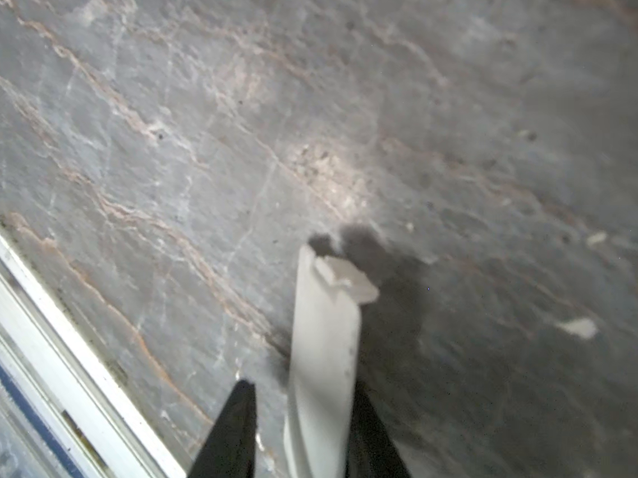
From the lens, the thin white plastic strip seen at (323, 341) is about nine centimetres away.
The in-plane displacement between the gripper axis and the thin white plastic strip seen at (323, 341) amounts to one centimetre right and two centimetres up.
